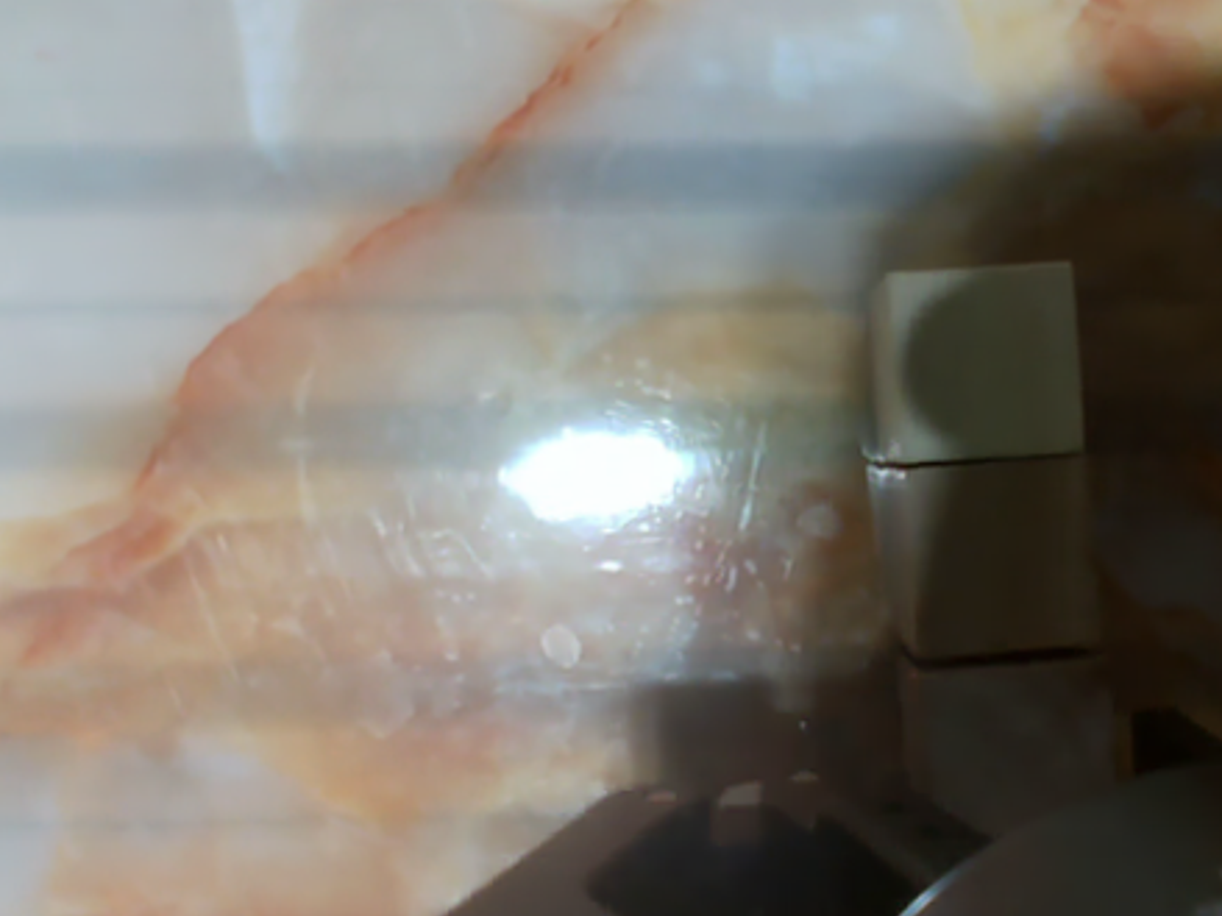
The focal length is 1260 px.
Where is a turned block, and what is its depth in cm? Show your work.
Location: (981, 524)
Edges: (977, 464), (991, 655)
Size in pixels = sqrt((991 - 977)^2 + (655 - 464)^2) = 192 px
Physical size: about 3.0 cm
Distance = focal length * physical size / size in pixels = 1260 * 3.0 / 192 = 19.7 cm
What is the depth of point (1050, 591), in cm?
19.7
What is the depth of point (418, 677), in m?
0.22
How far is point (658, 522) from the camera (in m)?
0.22
